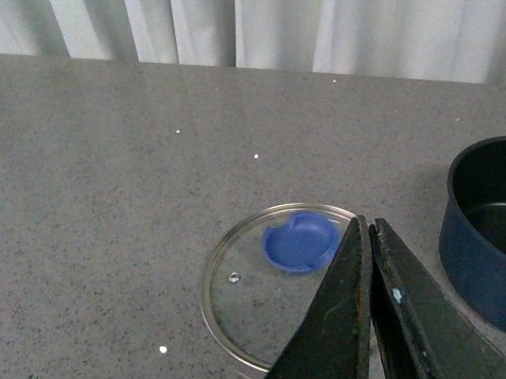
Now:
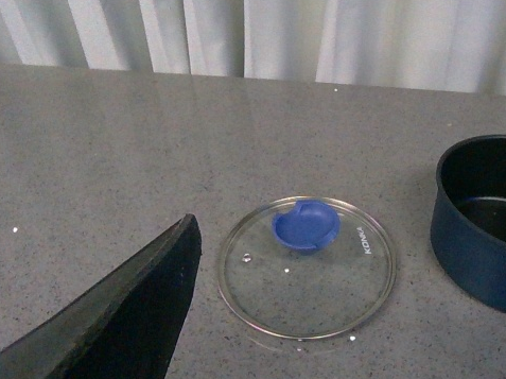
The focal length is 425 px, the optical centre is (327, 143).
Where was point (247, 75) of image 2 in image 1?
[239, 65]
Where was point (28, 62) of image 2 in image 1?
[4, 51]
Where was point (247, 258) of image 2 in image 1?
[235, 278]
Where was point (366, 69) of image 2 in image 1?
[367, 58]
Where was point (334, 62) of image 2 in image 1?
[332, 51]
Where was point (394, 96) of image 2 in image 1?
[396, 87]
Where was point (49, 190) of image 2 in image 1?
[18, 196]
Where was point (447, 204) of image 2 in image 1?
[459, 217]
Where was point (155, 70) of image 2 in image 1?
[140, 59]
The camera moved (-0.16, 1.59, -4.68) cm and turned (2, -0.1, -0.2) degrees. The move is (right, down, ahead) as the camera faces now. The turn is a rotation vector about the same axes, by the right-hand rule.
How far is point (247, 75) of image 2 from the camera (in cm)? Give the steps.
Same point in image 1: (239, 65)
Lens distortion: small
Corrected for the turn = (239, 65) rotated by (-2, 0.1, 0.2) degrees = (241, 80)
Parallax in x = 241 − 247 = -6 px, too small to triangulate
Estimated depth ≈ 75.4 cm
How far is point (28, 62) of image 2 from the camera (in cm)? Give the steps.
Same point in image 1: (4, 51)
Lens distortion: small
Corrected for the turn = (4, 51) rotated by (-2, 0.1, 0.2) degrees = (8, 65)
Parallax in x = 8 − 28 = -20 px
Pixels from centre = 8 − 327 = -319 px
Depth = (focal length × move right − pixels from centre × move ahead) / parallax = (425 × (-0.16) − (-319) × (-4.68)) / (-20) = (-68 − 1492.92) / (-20) = -1560.92 / (-20) = 78.0 cm
